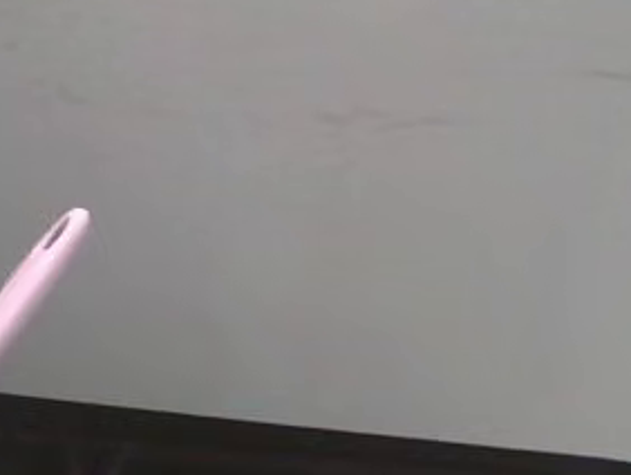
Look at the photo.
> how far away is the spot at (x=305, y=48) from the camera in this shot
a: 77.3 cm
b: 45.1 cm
a: 77.3 cm
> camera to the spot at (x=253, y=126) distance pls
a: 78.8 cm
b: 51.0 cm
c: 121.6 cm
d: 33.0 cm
a: 78.8 cm
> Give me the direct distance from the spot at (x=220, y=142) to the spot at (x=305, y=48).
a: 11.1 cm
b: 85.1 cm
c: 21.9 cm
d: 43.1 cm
a: 11.1 cm
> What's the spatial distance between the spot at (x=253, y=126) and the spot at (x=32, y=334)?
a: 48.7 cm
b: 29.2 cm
b: 29.2 cm
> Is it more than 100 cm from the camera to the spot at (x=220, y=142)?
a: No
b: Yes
a: No
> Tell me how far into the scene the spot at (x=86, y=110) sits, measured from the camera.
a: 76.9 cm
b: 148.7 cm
a: 76.9 cm
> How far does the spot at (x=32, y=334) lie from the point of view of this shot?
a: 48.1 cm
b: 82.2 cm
b: 82.2 cm
